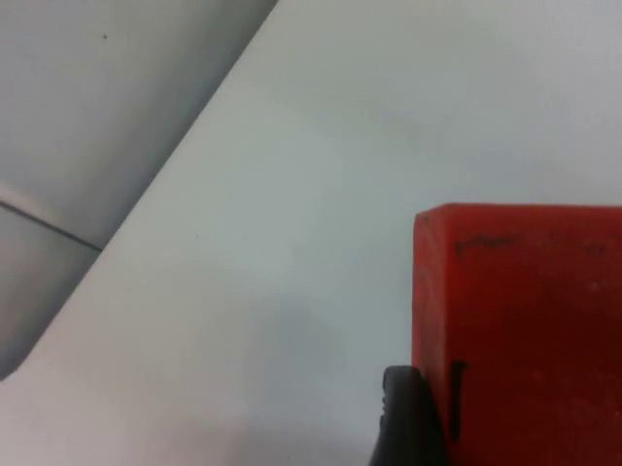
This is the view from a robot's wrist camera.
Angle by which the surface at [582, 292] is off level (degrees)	14
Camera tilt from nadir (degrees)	17
